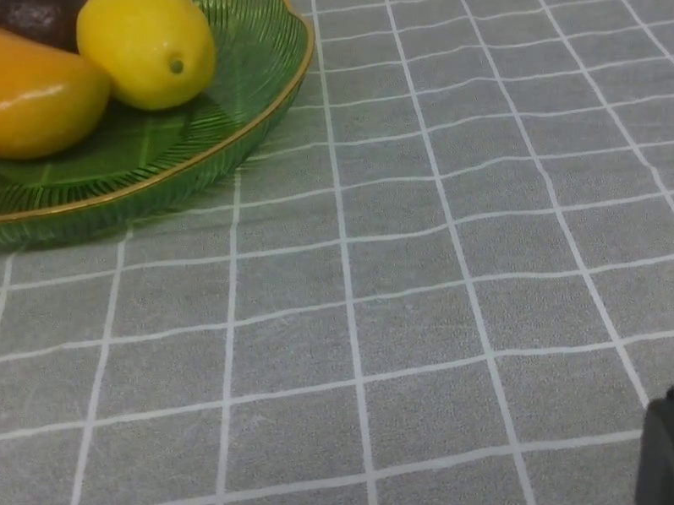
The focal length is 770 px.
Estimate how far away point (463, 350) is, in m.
0.277
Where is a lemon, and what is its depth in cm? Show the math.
Pixel: (142, 23)
Edges: (107, 74), (196, 4)
Span in the image = √((196 - 107)² + (74 - 4)²) = 113 px
Physical span ≈ 5.7 cm
Distance from the camera = focal length × physical span / span in the image = 770 × 5.7 / 113 = 38.8 cm
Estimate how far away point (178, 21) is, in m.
0.378
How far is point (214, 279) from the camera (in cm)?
31.8
